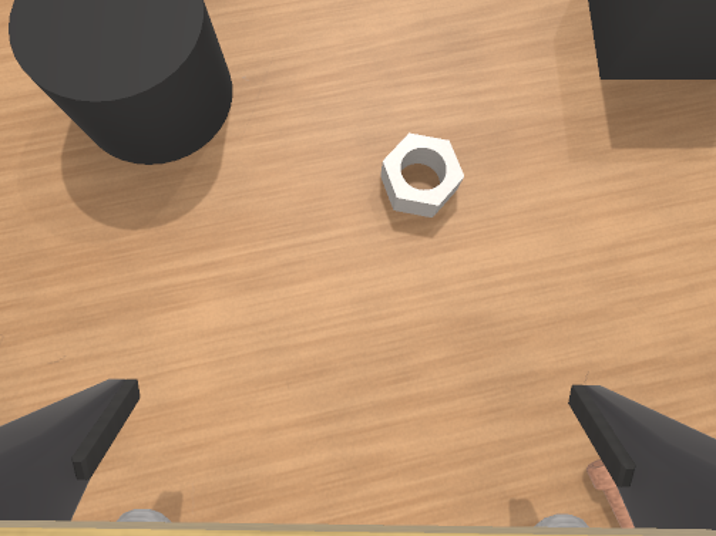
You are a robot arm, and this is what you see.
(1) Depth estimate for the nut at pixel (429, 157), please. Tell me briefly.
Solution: I'd estimate 5.7 in.
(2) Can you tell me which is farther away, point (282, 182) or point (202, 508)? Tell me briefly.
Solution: My answer is point (282, 182).
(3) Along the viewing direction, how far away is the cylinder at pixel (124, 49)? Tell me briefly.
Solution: Roughly 4.7 in.
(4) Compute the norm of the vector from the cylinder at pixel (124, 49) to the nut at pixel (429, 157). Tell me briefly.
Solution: Looks like 3.2 in.
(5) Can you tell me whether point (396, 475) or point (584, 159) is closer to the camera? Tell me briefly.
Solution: Point (396, 475) sits closer.
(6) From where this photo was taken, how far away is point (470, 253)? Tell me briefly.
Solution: 5.7 in, roughly.
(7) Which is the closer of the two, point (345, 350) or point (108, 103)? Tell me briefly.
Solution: Closer: point (108, 103)
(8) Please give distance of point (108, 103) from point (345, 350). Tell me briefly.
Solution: That's roughly 3.2 in.
